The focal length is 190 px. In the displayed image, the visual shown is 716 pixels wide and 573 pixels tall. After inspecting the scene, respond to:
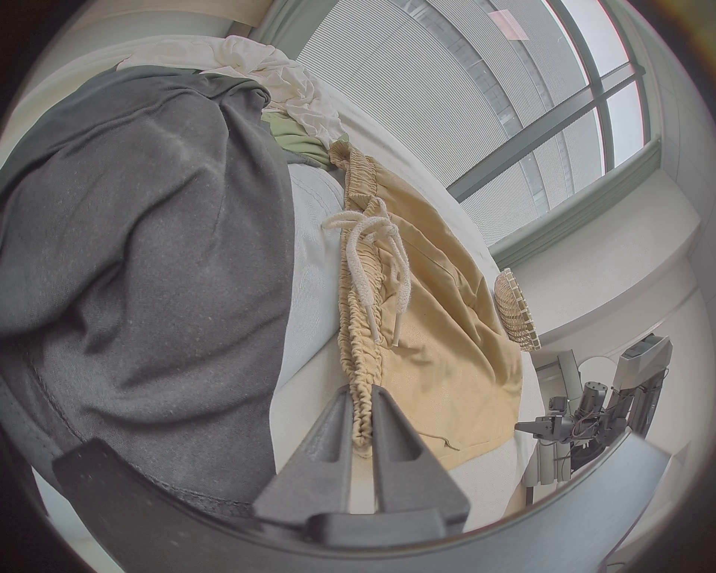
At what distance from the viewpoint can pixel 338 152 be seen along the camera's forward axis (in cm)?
21.4

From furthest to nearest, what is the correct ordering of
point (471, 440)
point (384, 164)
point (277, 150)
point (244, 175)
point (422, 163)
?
point (422, 163) → point (384, 164) → point (471, 440) → point (277, 150) → point (244, 175)

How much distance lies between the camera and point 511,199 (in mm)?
1223

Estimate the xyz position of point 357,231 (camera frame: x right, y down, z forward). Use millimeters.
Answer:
(0, -36, 124)

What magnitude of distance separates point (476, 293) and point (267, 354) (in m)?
0.238

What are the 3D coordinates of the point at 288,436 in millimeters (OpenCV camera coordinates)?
(-34, 73, 77)

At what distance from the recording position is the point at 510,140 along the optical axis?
925 mm

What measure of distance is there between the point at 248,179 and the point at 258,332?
7.1cm

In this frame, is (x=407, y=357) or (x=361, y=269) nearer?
(x=361, y=269)

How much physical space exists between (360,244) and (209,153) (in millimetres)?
102

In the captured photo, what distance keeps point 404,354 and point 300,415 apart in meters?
0.082

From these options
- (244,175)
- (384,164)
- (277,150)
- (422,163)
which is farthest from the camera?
(422,163)

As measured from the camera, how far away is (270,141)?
0.110m

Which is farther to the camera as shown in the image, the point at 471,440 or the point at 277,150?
the point at 471,440

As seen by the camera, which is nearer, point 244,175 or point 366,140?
point 244,175

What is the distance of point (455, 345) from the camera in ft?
0.624

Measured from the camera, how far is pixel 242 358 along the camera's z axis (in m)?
0.064

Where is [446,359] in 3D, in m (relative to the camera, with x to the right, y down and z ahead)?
(0.090, 0.073, 0.177)

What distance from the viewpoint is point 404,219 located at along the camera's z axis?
0.601 feet

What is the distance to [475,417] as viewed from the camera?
0.181 meters

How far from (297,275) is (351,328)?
0.043 meters

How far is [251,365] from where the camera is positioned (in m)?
0.067

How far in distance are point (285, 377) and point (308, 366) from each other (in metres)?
0.016
